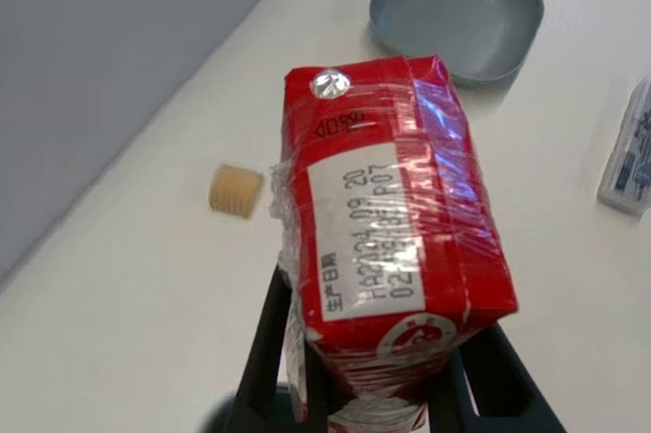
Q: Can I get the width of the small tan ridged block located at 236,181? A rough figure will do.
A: For the small tan ridged block located at 236,181, the width is 3 centimeters.
